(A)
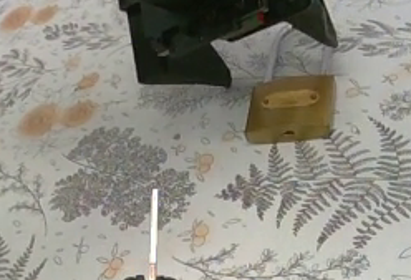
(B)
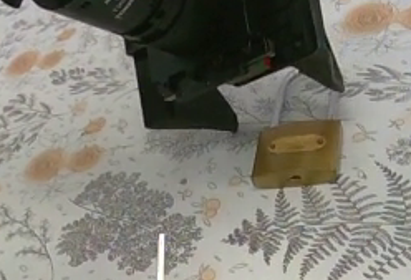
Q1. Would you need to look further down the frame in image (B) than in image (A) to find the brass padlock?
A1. Yes.

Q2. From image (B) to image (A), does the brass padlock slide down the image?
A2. No.

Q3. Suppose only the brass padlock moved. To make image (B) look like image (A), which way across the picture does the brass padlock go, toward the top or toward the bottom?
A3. Toward the top.

